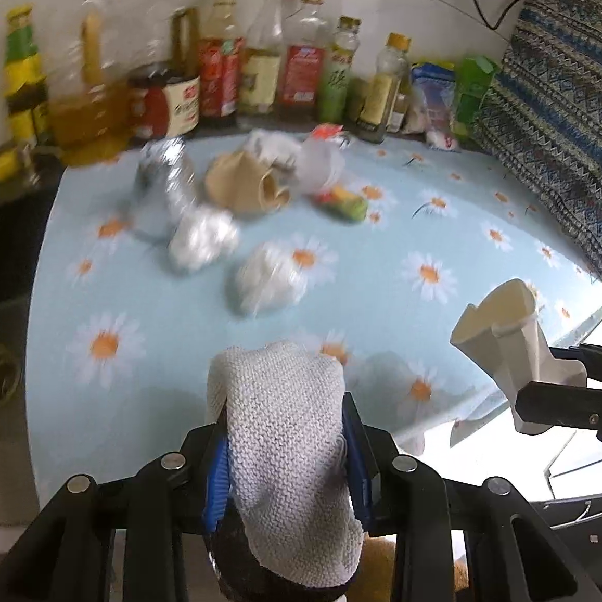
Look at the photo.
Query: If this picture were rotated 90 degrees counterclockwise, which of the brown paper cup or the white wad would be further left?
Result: the brown paper cup
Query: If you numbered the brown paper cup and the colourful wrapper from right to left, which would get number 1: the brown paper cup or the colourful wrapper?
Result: the colourful wrapper
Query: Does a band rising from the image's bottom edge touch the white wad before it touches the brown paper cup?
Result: yes
